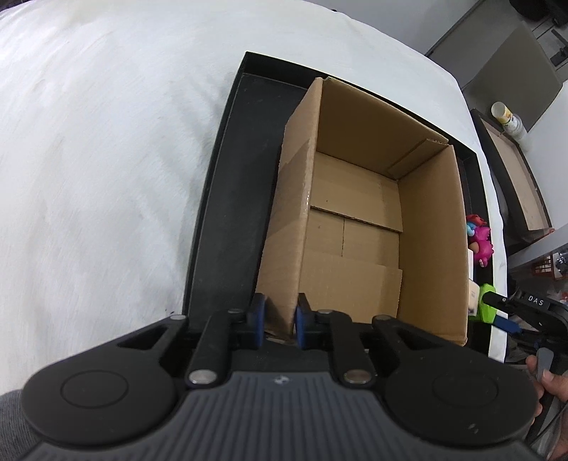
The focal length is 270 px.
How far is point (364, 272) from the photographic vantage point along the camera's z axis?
23.8 cm

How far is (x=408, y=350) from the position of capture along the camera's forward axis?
0.068m

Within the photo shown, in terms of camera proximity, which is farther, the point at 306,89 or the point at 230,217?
the point at 306,89

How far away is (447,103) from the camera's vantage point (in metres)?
0.437

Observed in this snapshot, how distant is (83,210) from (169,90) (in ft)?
0.529

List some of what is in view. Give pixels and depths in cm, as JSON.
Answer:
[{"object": "black tray", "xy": [227, 199], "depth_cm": 23.2}, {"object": "cardboard box", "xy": [359, 199], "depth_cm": 25.9}]

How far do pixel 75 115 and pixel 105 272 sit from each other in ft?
0.612

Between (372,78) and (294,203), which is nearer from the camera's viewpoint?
(294,203)

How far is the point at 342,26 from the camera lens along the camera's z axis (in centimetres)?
40.0

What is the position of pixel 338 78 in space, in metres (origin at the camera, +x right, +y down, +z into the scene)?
(0.085, -0.239, 0.338)

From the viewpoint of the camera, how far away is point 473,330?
12.03 inches

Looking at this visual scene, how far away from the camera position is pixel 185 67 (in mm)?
262

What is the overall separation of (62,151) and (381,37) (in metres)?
0.625

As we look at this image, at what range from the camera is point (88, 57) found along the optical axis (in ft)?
0.742

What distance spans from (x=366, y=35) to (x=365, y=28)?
0.039m

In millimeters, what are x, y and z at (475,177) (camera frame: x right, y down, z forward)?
(329, -105, 353)

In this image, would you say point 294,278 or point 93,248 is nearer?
point 294,278

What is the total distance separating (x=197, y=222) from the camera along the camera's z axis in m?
0.193
